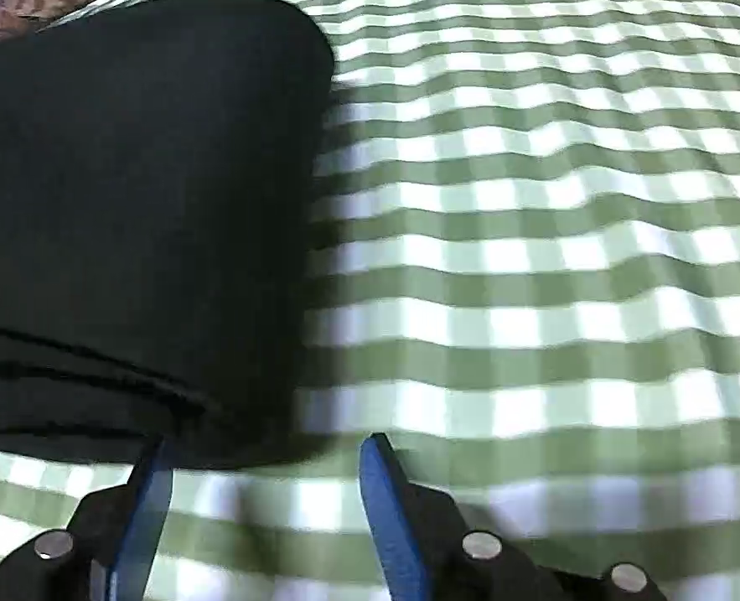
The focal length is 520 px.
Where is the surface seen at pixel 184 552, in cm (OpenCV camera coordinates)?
(-5.1, 7.4, 12.9)

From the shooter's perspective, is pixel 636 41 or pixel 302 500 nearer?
pixel 302 500

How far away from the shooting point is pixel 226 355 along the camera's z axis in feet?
0.398

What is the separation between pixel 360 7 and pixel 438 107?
120 millimetres

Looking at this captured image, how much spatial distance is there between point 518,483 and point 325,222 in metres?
0.118

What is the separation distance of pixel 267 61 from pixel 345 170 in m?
0.058

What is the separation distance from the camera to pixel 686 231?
164 mm

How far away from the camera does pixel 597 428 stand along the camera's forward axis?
13.2 cm

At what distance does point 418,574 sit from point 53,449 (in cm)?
13.7

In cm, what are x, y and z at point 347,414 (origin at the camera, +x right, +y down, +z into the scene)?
(-0.6, 3.3, 14.9)

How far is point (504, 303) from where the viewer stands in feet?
0.537

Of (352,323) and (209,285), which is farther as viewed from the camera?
(352,323)

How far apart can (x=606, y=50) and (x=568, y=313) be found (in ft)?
0.533

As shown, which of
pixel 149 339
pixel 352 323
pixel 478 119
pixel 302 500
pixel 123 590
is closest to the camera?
pixel 123 590

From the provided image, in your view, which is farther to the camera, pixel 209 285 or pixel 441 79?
pixel 441 79

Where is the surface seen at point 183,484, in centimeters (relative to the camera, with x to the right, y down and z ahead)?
(-5.5, 5.6, 14.1)

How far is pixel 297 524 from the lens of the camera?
130mm

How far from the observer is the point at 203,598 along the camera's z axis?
122 millimetres

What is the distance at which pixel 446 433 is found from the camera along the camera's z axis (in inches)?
5.52

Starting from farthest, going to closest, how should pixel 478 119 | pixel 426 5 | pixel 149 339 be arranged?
pixel 426 5 → pixel 478 119 → pixel 149 339

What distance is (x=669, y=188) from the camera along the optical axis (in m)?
0.176

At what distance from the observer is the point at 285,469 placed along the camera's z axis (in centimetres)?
14.0

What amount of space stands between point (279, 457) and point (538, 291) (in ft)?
0.319
